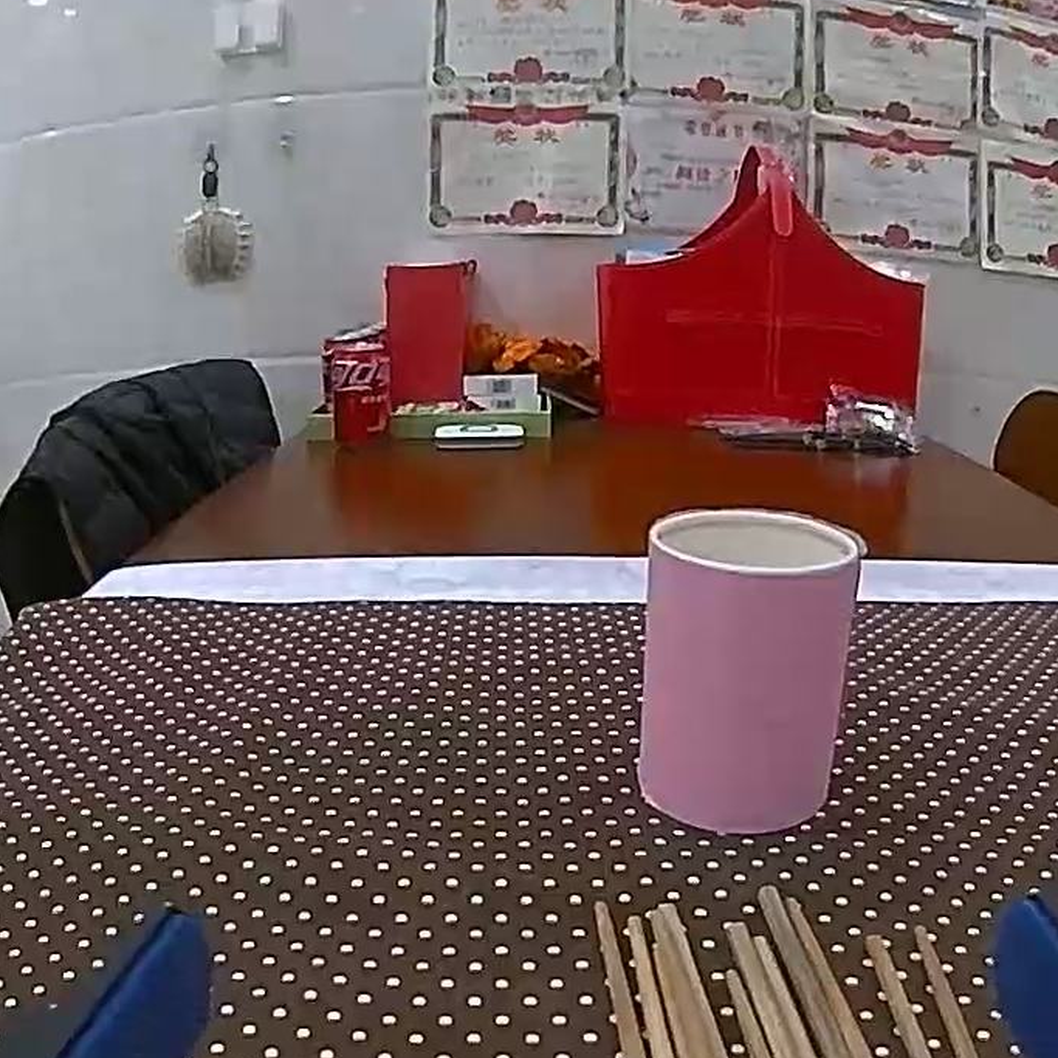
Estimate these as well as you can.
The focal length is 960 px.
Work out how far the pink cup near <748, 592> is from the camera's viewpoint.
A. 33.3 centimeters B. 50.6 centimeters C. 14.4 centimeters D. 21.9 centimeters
A
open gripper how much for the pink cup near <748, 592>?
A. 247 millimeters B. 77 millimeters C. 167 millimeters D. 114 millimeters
B
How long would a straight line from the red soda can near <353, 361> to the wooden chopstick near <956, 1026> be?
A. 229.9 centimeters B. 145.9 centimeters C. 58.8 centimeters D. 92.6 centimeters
D
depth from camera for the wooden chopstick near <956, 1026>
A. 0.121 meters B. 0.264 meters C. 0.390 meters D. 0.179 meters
B
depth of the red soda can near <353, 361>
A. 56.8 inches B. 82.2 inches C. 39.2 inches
C
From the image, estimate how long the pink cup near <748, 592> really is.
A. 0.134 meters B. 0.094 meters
A
